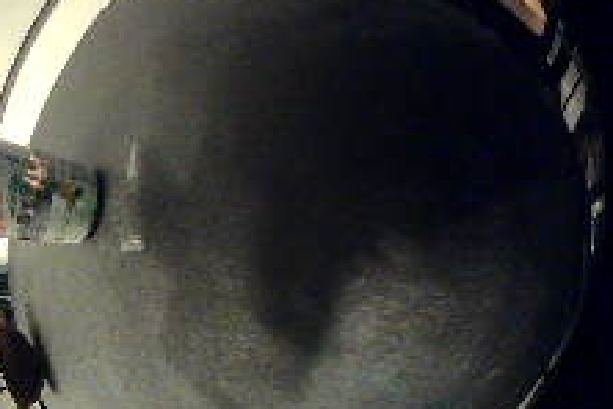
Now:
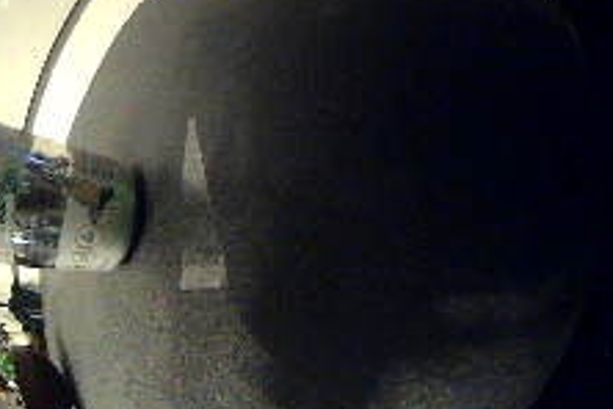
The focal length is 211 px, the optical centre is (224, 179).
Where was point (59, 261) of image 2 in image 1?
[46, 235]
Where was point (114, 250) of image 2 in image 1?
[82, 228]
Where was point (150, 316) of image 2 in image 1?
[104, 273]
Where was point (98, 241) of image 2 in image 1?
[71, 223]
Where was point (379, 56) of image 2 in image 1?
[231, 128]
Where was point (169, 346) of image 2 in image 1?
[115, 292]
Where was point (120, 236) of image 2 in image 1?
[86, 219]
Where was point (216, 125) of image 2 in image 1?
[147, 153]
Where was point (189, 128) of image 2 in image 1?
[132, 150]
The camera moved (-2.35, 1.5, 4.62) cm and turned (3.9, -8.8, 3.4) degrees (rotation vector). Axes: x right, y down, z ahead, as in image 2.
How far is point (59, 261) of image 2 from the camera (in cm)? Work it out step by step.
Same point in image 1: (46, 235)
Lens distortion: too large to triangulate
Depth by eye: about 6.4 cm
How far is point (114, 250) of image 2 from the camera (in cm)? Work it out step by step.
Same point in image 1: (82, 228)
Lens distortion: too large to triangulate
Depth by eye: about 8.1 cm
